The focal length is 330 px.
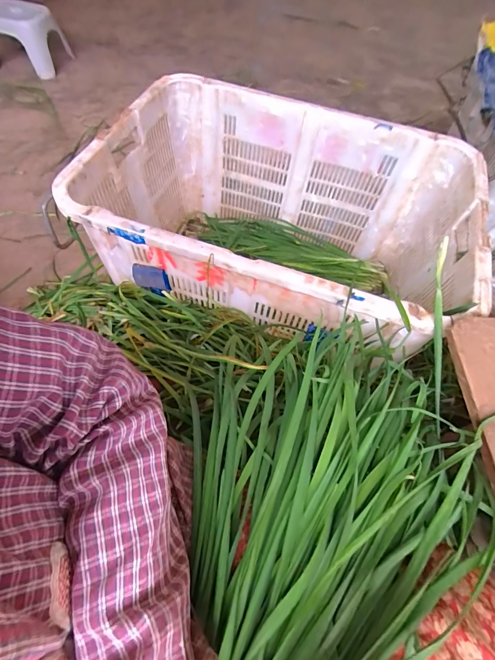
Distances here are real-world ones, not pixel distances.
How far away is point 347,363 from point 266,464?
0.144m

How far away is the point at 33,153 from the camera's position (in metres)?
1.032

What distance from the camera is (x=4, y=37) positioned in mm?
1117

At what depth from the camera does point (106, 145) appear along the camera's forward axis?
0.568 m

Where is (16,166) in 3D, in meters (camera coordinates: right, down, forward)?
(-0.713, -0.503, 0.991)

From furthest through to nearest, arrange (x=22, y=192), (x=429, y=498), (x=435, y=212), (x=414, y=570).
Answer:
(x=22, y=192)
(x=435, y=212)
(x=429, y=498)
(x=414, y=570)

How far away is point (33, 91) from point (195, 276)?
1164mm

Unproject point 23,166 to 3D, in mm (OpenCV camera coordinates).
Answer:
(-690, -502, 991)

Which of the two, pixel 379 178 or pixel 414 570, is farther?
pixel 379 178

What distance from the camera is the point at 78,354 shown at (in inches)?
10.00

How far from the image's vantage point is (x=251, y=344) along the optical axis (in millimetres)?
572

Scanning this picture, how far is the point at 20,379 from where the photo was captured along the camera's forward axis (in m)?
0.202

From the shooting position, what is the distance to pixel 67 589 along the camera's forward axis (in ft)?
0.687

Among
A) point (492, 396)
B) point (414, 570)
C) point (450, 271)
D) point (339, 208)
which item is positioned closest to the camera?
point (414, 570)

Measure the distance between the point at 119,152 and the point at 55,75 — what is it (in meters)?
0.973

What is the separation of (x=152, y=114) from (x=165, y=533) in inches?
31.57

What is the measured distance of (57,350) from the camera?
0.746 ft

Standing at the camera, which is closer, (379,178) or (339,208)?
(379,178)

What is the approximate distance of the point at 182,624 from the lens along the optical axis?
0.718 feet

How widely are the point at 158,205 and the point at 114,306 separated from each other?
372mm

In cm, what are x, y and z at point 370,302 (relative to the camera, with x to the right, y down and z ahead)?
(16.4, -3.7, 45.0)

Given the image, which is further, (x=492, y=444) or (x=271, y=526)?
(x=492, y=444)

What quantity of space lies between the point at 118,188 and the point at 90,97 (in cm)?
85.6
